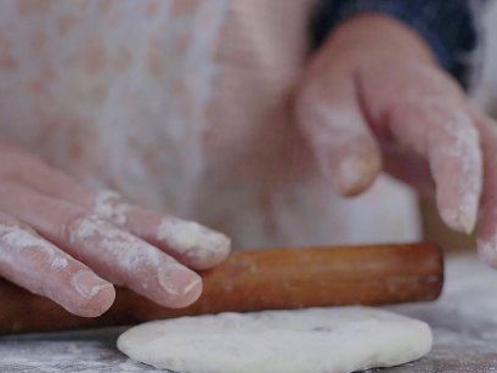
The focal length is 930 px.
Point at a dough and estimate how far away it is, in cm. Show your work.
Position in the image: (280, 343)
Opposite edges: (119, 348), (430, 340)
Size in pixels = sqrt((430 - 119)^2 + (348 - 340)^2) = 311 px
Real size ≈ 11.1 cm
Depth = focal length * real size / size in pixels = 930 * 11.1 / 311 = 33.2 cm
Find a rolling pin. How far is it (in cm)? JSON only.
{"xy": [219, 292], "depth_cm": 37.9}
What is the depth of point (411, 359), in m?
0.341
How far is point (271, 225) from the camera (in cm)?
55.3
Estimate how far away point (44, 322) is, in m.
0.366
